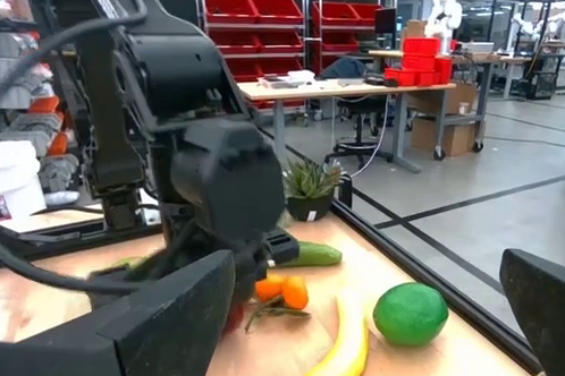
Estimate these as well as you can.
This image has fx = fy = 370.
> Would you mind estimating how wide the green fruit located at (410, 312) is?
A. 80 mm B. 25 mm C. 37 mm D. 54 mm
A
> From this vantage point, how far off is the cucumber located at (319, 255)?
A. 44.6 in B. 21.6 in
B
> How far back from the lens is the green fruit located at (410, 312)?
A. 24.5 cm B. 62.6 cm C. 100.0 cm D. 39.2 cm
D
